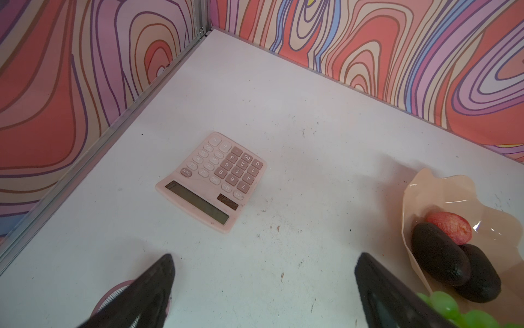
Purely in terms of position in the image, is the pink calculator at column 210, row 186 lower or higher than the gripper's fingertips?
The pink calculator at column 210, row 186 is higher in the image.

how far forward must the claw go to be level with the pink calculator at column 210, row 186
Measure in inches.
The pink calculator at column 210, row 186 is 7.0 in ahead.

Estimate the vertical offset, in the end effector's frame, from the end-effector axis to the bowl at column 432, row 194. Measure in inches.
The gripper's vertical error to the bowl at column 432, row 194, expressed in its own frame, is 5.1 in down.

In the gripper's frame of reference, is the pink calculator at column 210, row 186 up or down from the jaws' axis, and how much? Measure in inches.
Move 2.8 in down.

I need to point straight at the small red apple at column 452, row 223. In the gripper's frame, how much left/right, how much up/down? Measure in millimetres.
It's 333 mm to the right and 147 mm down.

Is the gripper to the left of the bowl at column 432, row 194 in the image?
Yes.

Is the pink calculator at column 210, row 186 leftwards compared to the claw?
Yes.

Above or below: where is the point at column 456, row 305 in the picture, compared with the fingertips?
The point at column 456, row 305 appears below the fingertips in the picture.

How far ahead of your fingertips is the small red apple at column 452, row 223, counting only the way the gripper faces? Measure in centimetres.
The small red apple at column 452, row 223: 17.5 cm.

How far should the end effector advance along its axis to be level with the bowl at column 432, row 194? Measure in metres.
Around 0.232 m to go.

